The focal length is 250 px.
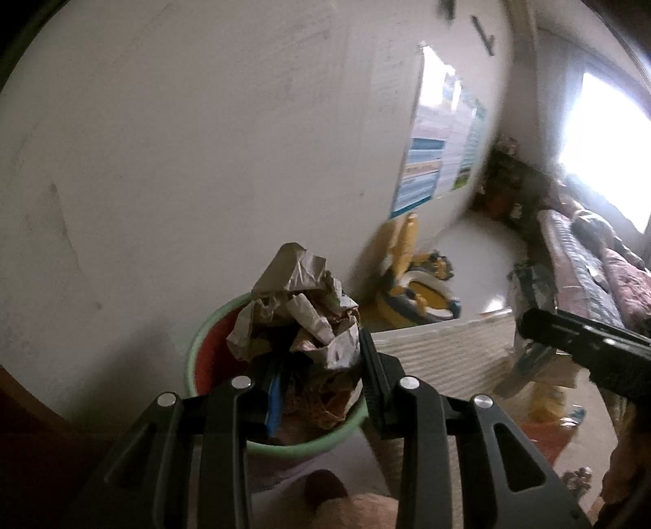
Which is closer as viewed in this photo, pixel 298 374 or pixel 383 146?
pixel 298 374

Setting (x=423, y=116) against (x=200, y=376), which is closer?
(x=200, y=376)

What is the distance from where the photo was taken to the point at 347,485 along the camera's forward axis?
0.49 m

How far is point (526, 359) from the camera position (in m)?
0.11

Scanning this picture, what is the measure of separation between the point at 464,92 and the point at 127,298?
4.289ft

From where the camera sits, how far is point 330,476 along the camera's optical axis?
475mm

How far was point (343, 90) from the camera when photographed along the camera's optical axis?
0.37 metres

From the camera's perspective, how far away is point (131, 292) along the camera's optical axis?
0.28 meters

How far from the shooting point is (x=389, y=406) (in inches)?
2.73

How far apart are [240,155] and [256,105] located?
77 millimetres

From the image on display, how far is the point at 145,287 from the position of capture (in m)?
0.29

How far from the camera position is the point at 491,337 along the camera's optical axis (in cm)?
38.3

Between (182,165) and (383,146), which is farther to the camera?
(383,146)

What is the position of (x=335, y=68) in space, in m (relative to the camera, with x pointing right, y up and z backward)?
(0.015, 0.355, -0.323)

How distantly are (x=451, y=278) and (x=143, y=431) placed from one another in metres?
1.41

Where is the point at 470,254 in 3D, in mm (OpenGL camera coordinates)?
(959, 132, -1476)

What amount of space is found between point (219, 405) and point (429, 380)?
32.7 centimetres

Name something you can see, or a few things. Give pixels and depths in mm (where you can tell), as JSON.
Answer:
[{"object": "bed", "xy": [590, 277]}, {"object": "white wall", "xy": [204, 143], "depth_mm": 259}]
